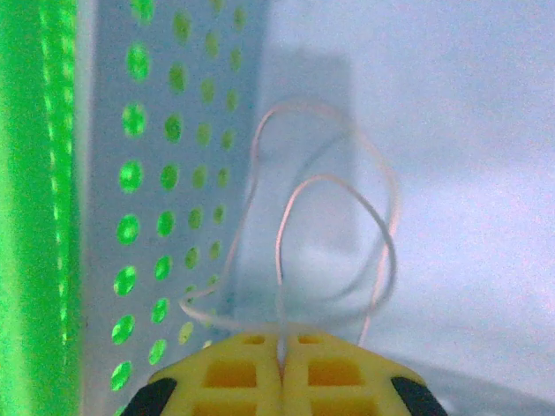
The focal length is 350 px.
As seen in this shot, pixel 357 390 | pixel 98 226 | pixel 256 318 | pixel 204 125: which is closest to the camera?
pixel 357 390

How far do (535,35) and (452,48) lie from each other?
0.025m

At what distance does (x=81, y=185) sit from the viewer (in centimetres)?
7.8

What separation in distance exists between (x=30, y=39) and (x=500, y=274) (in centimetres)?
15.3

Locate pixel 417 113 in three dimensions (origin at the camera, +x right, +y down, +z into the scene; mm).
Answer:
(53, -35, 129)

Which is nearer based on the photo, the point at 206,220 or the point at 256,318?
the point at 206,220

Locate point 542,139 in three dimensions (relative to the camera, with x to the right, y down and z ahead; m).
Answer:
(0.090, -0.023, 0.117)

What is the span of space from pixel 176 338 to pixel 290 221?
6.5 centimetres

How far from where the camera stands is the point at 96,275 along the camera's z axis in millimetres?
85

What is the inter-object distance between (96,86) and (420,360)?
0.145m

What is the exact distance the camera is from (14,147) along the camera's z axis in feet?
0.223

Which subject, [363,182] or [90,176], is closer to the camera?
[90,176]

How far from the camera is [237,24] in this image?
12.6cm

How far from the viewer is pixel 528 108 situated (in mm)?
117

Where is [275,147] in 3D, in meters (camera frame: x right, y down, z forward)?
(-0.001, -0.026, 0.149)

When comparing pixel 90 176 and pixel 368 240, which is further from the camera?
pixel 368 240

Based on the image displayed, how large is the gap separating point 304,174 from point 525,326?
0.100 meters

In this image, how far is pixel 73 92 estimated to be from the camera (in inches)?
2.99

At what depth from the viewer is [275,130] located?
0.148 metres

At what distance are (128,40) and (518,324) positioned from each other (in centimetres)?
15.5

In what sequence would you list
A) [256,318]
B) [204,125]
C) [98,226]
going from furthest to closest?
[256,318] > [204,125] > [98,226]

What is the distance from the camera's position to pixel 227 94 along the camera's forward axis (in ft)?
0.418

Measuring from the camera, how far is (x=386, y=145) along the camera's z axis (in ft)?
0.439
